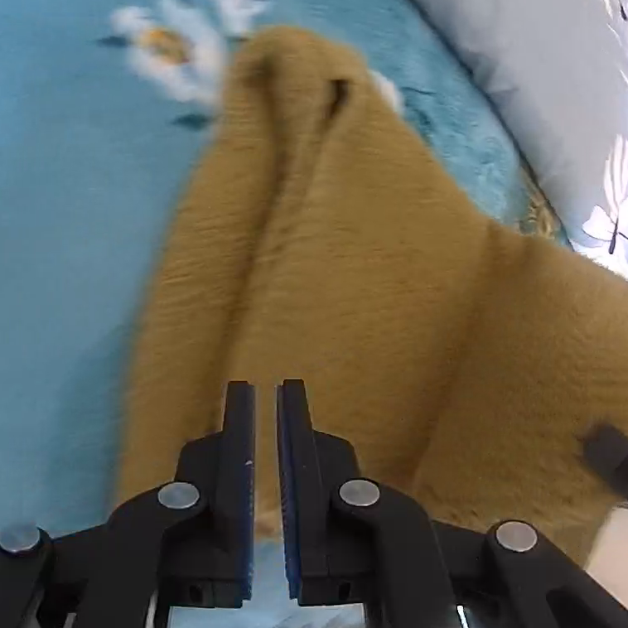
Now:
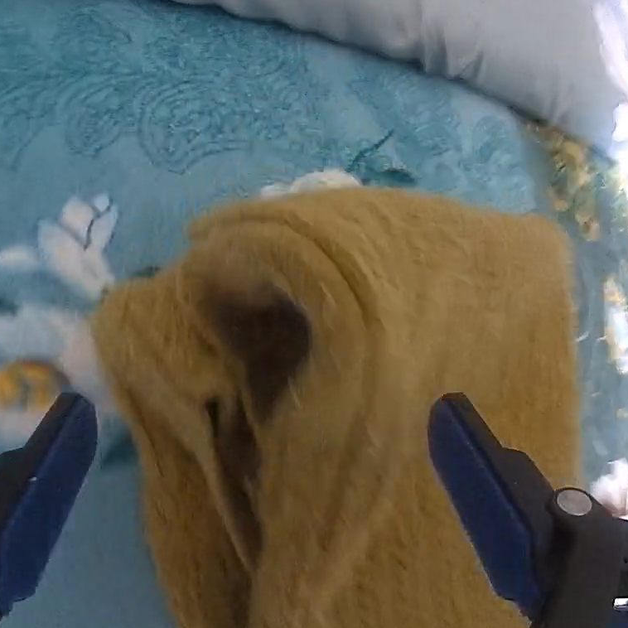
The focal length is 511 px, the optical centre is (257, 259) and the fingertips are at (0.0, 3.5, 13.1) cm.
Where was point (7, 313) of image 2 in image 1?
[181, 4]
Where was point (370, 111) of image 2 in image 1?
[429, 73]
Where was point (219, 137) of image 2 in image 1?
[339, 16]
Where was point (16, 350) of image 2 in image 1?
[174, 25]
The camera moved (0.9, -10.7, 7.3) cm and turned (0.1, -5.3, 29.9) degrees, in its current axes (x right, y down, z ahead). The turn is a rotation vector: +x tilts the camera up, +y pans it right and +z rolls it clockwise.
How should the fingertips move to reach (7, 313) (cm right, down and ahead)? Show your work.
Match in image 1: (181, 4)
Lens distortion: too large to triangulate
Depth ≈ 14.7 cm
Right of the camera ≈ -7.9 cm
Down from the camera ≈ 1.7 cm
Offset = (right, down, depth) − fingertips = (-7.9, 1.7, 14.7) − (0.0, 3.5, 13.1) = (-7.9, -1.8, 1.6) cm
Between the fingers? no
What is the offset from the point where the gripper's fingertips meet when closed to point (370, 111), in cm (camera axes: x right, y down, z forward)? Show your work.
Match in image 1: (429, 73)
Lens distortion: too large to triangulate
Depth ≈ 24.9 cm
Right of the camera ≈ 5.8 cm
Down from the camera ≈ -7.6 cm
Offset = (right, down, depth) − fingertips = (5.8, -7.6, 24.9) − (0.0, 3.5, 13.1) = (5.8, -11.1, 11.8) cm
Between the fingers? no
